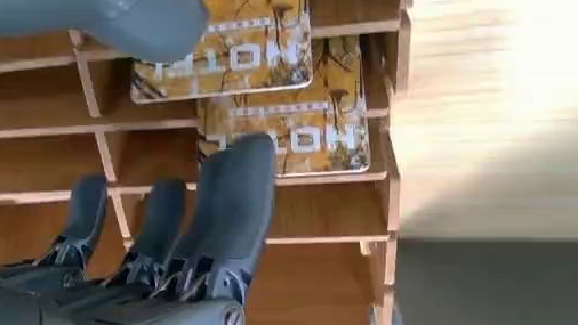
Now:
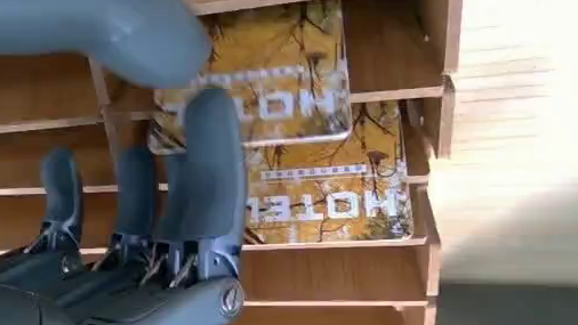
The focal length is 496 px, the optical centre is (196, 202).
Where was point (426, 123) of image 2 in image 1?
[387, 64]
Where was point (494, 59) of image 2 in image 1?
[453, 12]
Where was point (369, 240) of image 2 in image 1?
[329, 171]
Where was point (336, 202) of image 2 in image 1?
[299, 136]
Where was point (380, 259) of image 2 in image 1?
[344, 194]
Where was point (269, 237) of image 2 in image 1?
hidden
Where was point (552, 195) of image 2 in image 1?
[510, 150]
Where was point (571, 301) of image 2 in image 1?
[528, 255]
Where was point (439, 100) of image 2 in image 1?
[396, 35]
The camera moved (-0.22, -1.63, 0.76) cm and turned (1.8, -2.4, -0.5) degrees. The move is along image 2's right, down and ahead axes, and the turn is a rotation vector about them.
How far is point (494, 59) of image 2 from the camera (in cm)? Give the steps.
Match in image 1: (453, 12)
Lens distortion: small
Without the rotation = (453, 12) rotated by (-1.8, 2.4, 0.5) degrees = (478, 28)
Parallax in y = 28 - 59 = -31 px
Pixels from centre = 28 - 202 = -174 px
Depth = (focal length * move down - pixels from centre * move ahead) / parallax = (496 * (-1.63) - (-174) * 0.76) / (-31) = (-808.48 - (-132.24)) / (-31) = -676.24 / (-31) = 21.8 cm
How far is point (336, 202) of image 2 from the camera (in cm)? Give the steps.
Match in image 1: (299, 136)
Lens distortion: small
Without the rotation = (299, 136) rotated by (-1.8, 2.4, 0.5) degrees = (321, 152)
Parallax in y = 152 - 202 = -50 px
Pixels from centre = 152 - 202 = -50 px
Depth = (focal length * move down - pixels from centre * move ahead) / parallax = (496 * (-1.63) - (-50) * 0.76) / (-50) = (-808.48 - (-38)) / (-50) = -770.48 / (-50) = 15.4 cm
